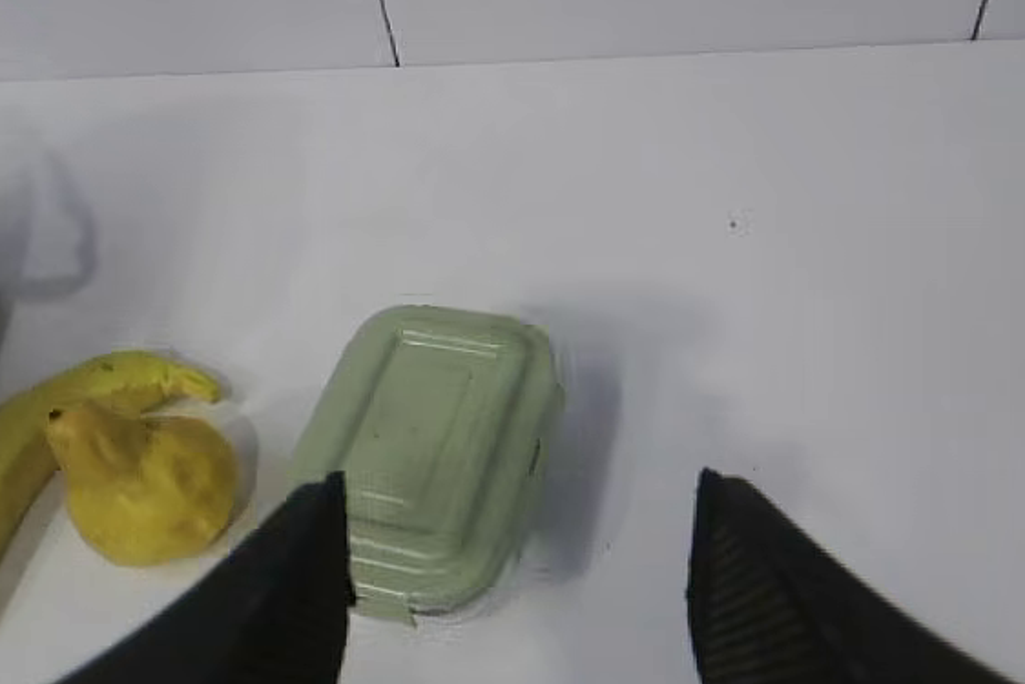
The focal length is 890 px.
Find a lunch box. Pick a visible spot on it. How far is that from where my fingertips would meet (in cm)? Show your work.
Where the fingertips would meet: pixel (515, 537), depth ≈ 12.1 cm
Lunch box: pixel (433, 447), depth ≈ 37.9 cm
Ahead = object depth − fingertip depth = 37.9 − 12.1 = 25.8 cm
Right of the fingertips ≈ -3.7 cm
Down from the fingertips ≈ 1.6 cm
Straight-line distance = √(ahead² + right² + down²) = √(25.8² + (-3.7)² + 1.6²) = 26.1 cm
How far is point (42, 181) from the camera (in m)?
0.615
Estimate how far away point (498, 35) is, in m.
0.639
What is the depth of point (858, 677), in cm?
7.4
